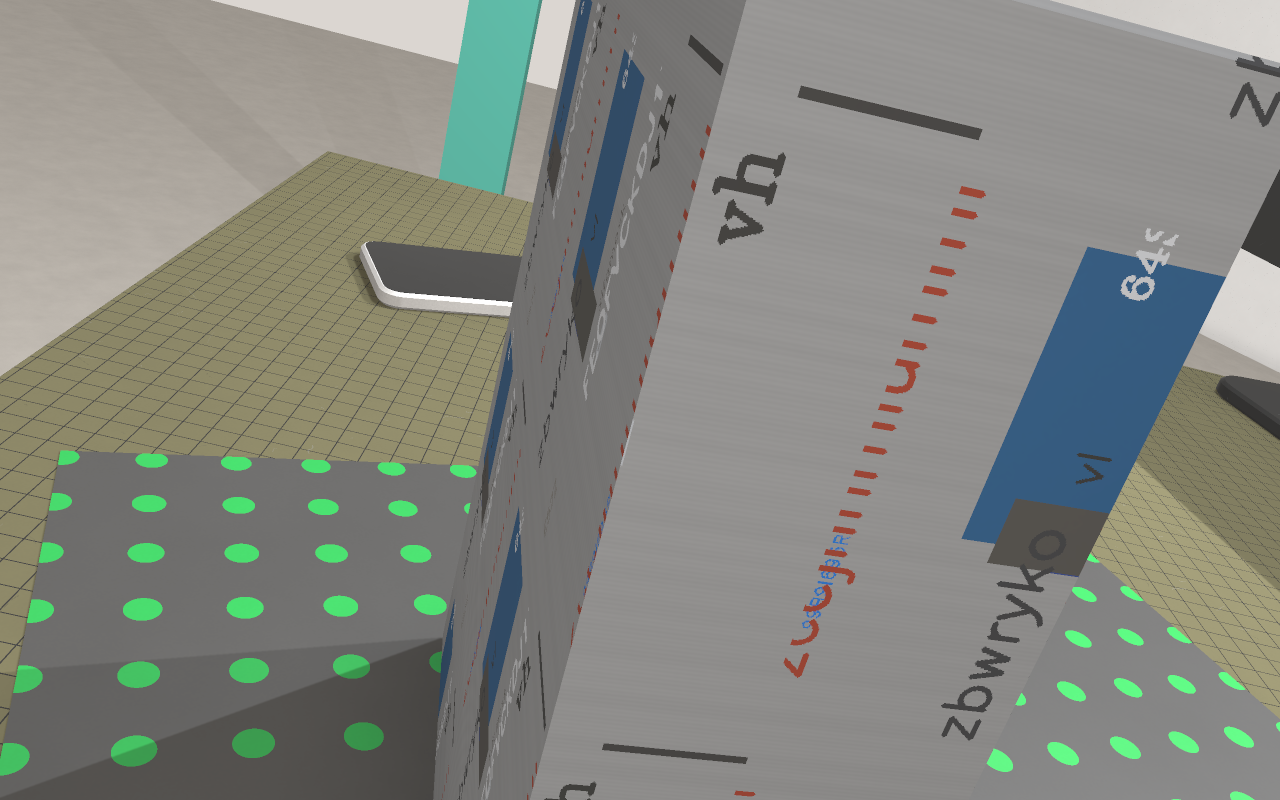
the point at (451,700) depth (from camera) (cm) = 25
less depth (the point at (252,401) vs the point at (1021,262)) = point at (1021,262)
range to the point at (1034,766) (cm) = 32
